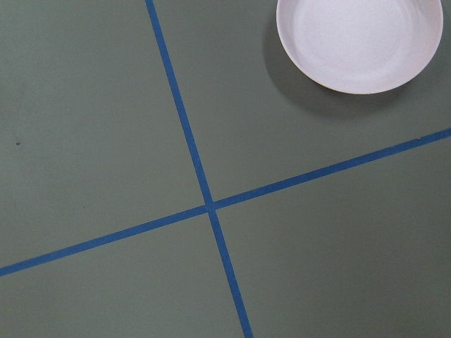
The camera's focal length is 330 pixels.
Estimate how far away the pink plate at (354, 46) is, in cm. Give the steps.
Real size: about 18.1 cm
Opposite edges: (284, 46), (437, 46)
Size in the image = 437 - 284 = 153 px
Depth = focal length * real size / size in the image = 330 * 18.1 / 153 = 39.0 cm
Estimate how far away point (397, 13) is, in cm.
41.9
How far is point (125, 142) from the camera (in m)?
0.423
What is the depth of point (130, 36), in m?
0.438
